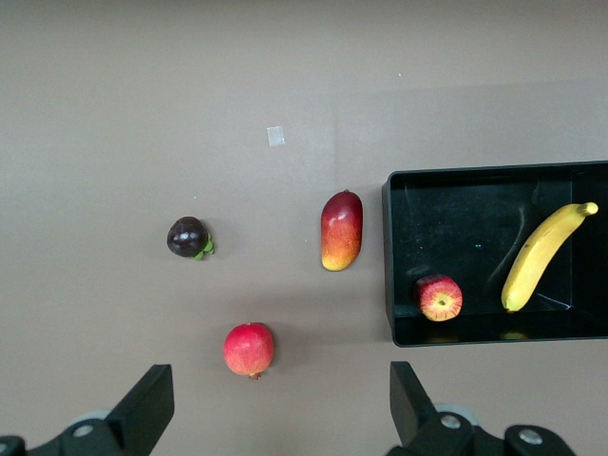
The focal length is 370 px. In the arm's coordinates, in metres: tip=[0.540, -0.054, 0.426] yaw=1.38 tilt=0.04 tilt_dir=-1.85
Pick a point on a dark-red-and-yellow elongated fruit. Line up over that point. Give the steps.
Dark-red-and-yellow elongated fruit: pixel (342, 231)
Going straight down, the gripper lands at: (311, 247)
Error right in the picture ≈ 0.048 m
Error up in the picture ≈ 0.031 m
Picture right, in the arm's axes = (cos(yaw), sin(yaw)) = (cos(1.38), sin(1.38)) = (0.190, 0.982)
Picture up, in the arm's axes = (-sin(yaw), cos(yaw)) = (-0.982, 0.190)
Move = error right × picture right + error up × picture up = 0.048 × (0.190, 0.982) + 0.031 × (-0.982, 0.190) = (-0.021, 0.053) m
Goal = tip + move = (0.540, -0.054) + (-0.021, 0.053) = (0.519, -0.001) m
Length of the move = √((-0.021)² + 0.053²) = 0.057 m
Lined up before the move (within 0.02 m)? 0.057 ≥ 0.02, so no
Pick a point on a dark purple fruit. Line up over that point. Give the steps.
Dark purple fruit: pixel (188, 237)
Going straight down, the gripper lands at: (311, 247)
Error right in the picture ≈ -0.181 m
Error up in the picture ≈ 0.026 m
Picture right, in the arm's axes = (cos(yaw), sin(yaw)) = (cos(1.38), sin(1.38)) = (0.190, 0.982)
Picture up, in the arm's axes = (-sin(yaw), cos(yaw)) = (-0.982, 0.190)
Move = error right × picture right + error up × picture up = -0.181 × (0.190, 0.982) + 0.026 × (-0.982, 0.190) = (-0.060, -0.173) m
Goal = tip + move = (0.540, -0.054) + (-0.060, -0.173) = (0.480, -0.227) m
Length of the move = √((-0.060)² + (-0.173)²) = 0.183 m
Lined up before the move (within 0.02 m)? 0.183 ≥ 0.02, so no
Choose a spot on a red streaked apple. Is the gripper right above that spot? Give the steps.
Red streaked apple: pixel (437, 297)
Going straight down, the gripper lands at: (311, 247)
Error right in the picture ≈ 0.183 m
Error up in the picture ≈ -0.068 m
Picture right, in the arm's axes = (cos(yaw), sin(yaw)) = (cos(1.38), sin(1.38)) = (0.190, 0.982)
Picture up, in the arm's axes = (-sin(yaw), cos(yaw)) = (-0.982, 0.190)
Move = error right × picture right + error up × picture up = 0.183 × (0.190, 0.982) + (-0.068) × (-0.982, 0.190) = (0.102, 0.167) m
Goal = tip + move = (0.540, -0.054) + (0.102, 0.167) = (0.642, 0.113) m
Length of the move = √(0.102² + 0.167²) = 0.196 m
Lined up (within 0.02 m)? 0.196 ≥ 0.02, so no
